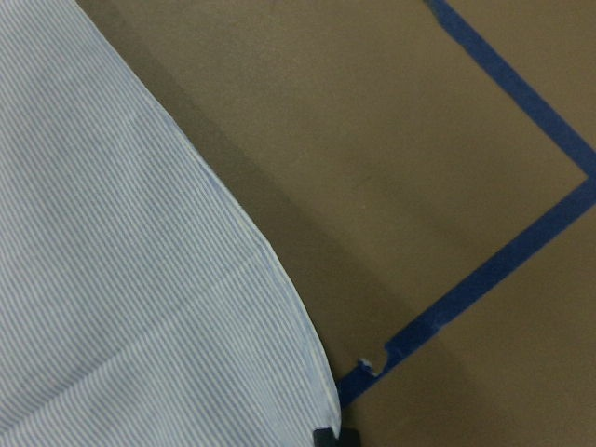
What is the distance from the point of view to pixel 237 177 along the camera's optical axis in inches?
8.07

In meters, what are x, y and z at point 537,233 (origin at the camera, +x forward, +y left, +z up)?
(0.185, -0.103, -0.005)

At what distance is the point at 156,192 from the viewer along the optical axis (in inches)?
8.05

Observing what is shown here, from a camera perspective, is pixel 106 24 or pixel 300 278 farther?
pixel 106 24

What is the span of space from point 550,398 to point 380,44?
172 millimetres

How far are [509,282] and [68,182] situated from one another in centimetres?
20.8

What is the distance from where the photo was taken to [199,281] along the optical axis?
7.65 inches

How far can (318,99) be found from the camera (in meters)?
0.206

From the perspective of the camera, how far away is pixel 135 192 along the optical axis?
20.6 cm

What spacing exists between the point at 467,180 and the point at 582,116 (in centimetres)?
5.8

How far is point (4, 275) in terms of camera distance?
20.2 cm

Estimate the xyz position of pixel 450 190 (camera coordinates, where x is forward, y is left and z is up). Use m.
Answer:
(0.192, -0.067, 0.014)

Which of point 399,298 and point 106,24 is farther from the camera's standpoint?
point 106,24

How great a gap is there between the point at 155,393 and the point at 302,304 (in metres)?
0.073

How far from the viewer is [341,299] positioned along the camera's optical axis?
19.0 centimetres

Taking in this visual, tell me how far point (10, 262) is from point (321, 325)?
15.0 cm

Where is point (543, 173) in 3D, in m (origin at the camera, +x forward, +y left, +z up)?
(0.189, -0.107, 0.021)

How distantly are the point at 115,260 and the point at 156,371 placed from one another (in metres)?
0.054

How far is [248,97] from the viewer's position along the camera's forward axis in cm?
21.0

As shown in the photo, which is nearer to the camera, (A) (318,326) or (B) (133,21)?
(A) (318,326)

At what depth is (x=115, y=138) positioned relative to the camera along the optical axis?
0.211 m
